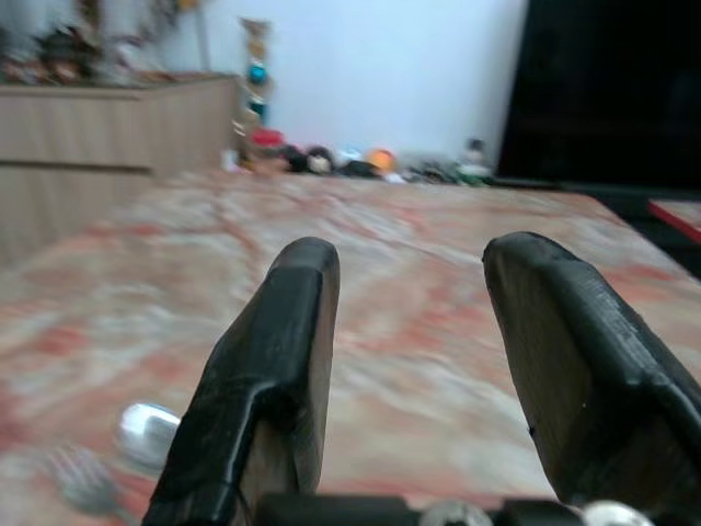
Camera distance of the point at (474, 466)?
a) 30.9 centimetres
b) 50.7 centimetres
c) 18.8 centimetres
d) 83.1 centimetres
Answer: a)
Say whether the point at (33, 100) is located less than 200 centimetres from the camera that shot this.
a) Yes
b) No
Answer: a)
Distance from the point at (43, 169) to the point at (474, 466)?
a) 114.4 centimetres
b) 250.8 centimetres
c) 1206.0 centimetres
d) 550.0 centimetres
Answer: a)
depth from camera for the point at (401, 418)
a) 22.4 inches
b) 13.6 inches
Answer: b)
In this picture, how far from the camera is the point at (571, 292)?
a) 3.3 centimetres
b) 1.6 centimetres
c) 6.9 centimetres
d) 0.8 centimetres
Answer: c)
